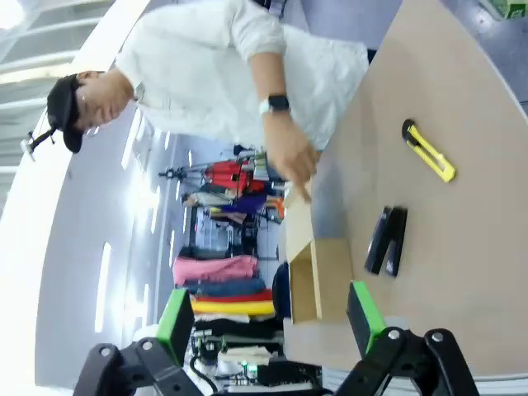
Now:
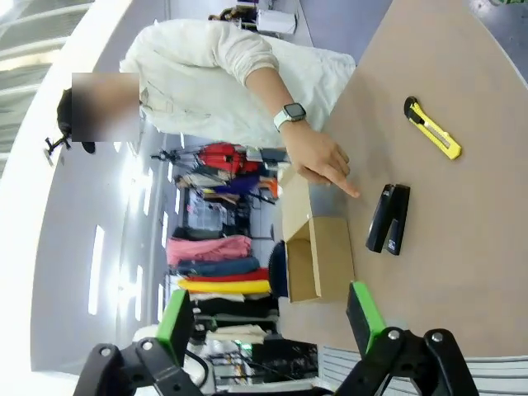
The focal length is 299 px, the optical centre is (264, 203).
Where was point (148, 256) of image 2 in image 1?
[155, 276]
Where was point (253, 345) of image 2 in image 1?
[259, 366]
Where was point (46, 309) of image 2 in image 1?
[51, 324]
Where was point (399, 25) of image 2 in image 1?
[396, 48]
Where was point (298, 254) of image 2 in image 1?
[301, 275]
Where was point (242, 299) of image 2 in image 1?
[247, 320]
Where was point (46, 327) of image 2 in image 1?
[51, 341]
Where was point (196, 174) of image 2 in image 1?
[203, 192]
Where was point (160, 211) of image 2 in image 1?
[167, 230]
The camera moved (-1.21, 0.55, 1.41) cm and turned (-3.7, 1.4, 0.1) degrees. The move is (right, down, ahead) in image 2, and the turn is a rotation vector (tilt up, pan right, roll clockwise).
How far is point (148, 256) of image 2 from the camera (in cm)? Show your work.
Same point in image 1: (155, 276)
Lens distortion: too large to triangulate
Depth by eye ≈ 612.3 cm
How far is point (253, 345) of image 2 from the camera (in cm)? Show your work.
Same point in image 1: (259, 366)
Lens distortion: too large to triangulate
Depth by eye ≈ 261.6 cm
